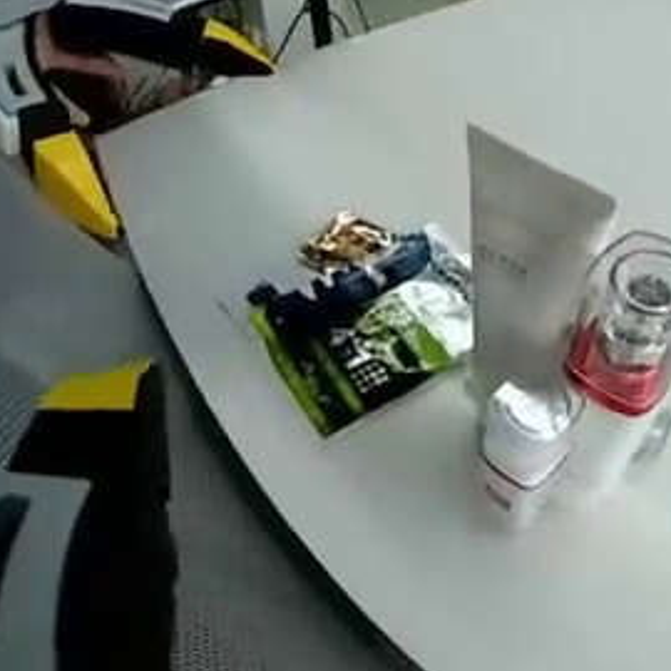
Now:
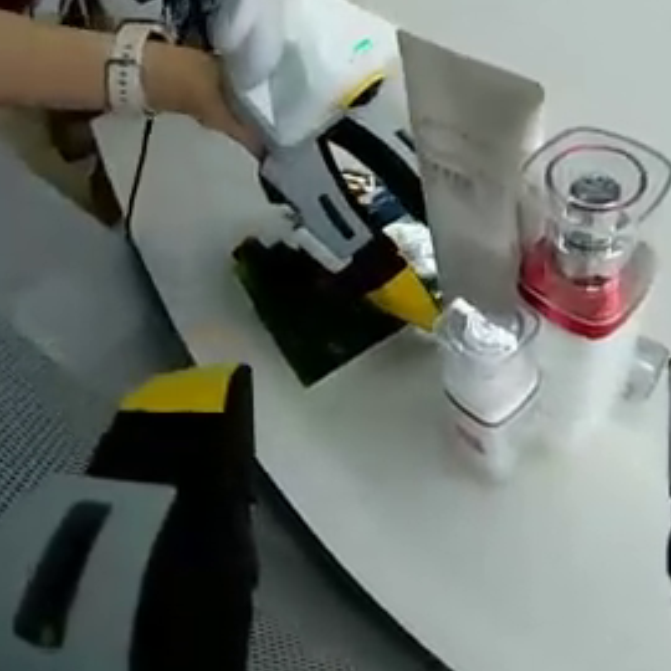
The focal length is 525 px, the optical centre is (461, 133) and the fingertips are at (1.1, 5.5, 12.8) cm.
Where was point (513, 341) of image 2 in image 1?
[562, 421]
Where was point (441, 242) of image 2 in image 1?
[485, 318]
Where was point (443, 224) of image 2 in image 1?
[490, 303]
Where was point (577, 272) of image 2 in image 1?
[622, 359]
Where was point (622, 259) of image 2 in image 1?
[663, 351]
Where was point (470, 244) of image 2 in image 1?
[517, 324]
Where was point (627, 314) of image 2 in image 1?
[659, 398]
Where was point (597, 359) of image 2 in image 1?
[627, 432]
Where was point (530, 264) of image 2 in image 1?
[578, 348]
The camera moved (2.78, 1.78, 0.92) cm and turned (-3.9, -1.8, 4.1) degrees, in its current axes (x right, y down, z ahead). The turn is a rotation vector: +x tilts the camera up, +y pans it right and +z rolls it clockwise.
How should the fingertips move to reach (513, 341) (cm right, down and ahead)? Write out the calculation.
In image 1: (562, 421)
Lens distortion: too large to triangulate
Depth: about 14.8 cm
Right of the camera: about 1.5 cm
Down from the camera: about 6.2 cm
Offset = (right, down, depth) - fingertips = (1.5, 6.2, 14.8) - (1.1, 5.5, 12.8) = (0.4, 0.7, 2.0) cm
Between the fingers? no
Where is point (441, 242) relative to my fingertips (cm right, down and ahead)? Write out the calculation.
In image 1: (485, 318)
Lens distortion: small
Without the rotation = (485, 318) rotated by (3.9, 1.8, -4.1) degrees = (513, 276)
Disparity in x = 513 - 441 = 72 px
Pixels from centre = 513 - 461 = 52 px
Depth = (focal length * move right - pixels from centre * move ahead) / disparity = (525 * 2.78 - 52 * 0.92) / 72 = (1459.5 - 47.84) / 72 = 1411.66 / 72 = 19.6 cm
Right of the camera = (x - centre x) * depth / focal length = (441 - 461) * 19.6 / 525 = -0.7 cm
Down from the camera = (y - centre y) * depth / focal length = (242 - 133) * 19.6 / 525 = 4.1 cm
Offset = (right, down, depth) - fingertips = (-0.7, 4.1, 19.6) - (1.1, 5.5, 12.8) = (-1.8, -1.4, 6.8) cm
Between the fingers? no
